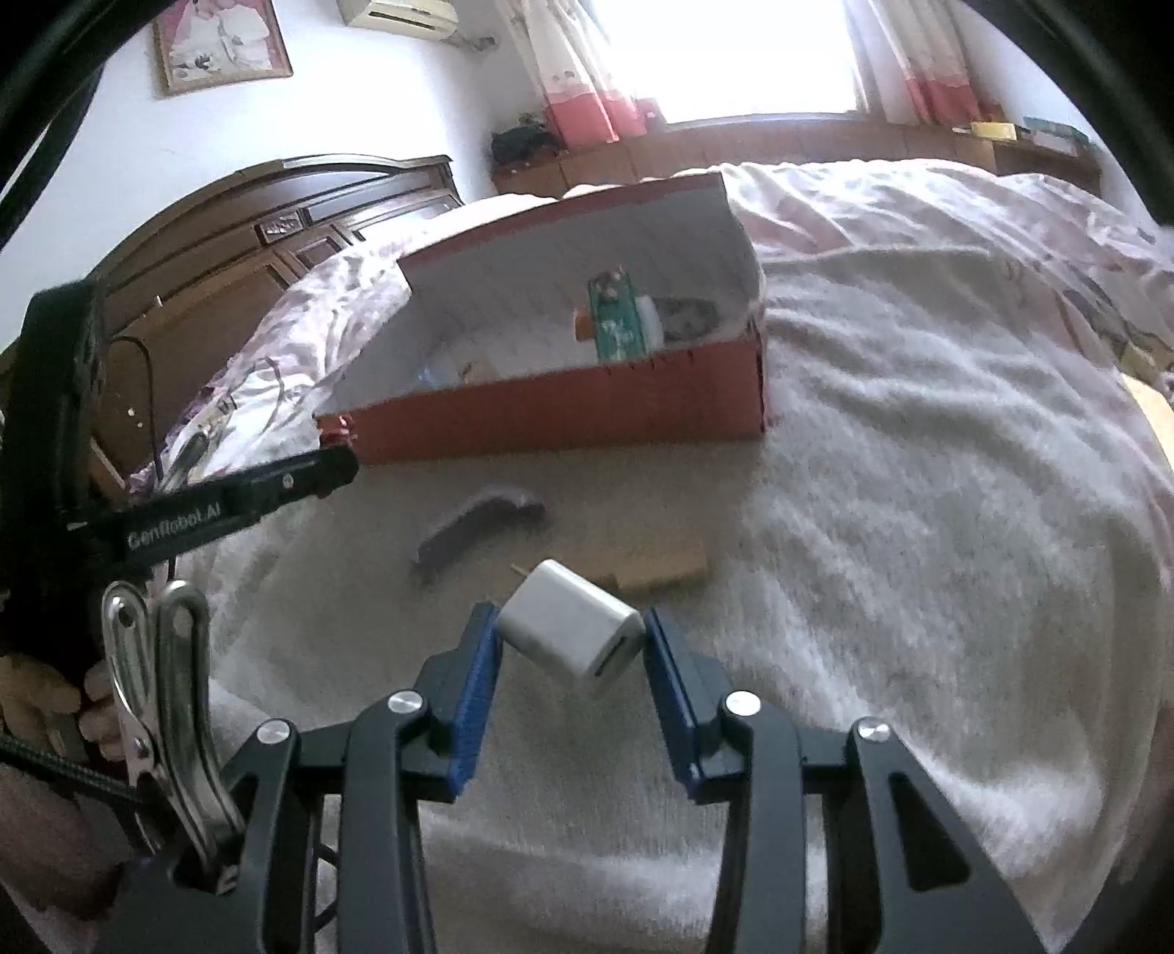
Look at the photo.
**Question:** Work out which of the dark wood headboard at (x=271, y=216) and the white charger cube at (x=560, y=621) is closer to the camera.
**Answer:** The white charger cube

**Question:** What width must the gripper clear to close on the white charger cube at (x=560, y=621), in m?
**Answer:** 0.024 m

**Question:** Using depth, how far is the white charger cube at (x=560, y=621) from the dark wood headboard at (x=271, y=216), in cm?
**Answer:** 149.8 cm

